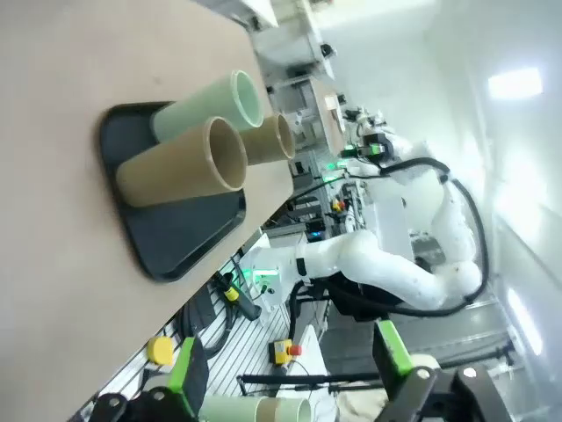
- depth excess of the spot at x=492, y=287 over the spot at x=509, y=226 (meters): 0.58
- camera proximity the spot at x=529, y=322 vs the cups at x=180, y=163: cups at x=180, y=163
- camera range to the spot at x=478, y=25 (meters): 2.59
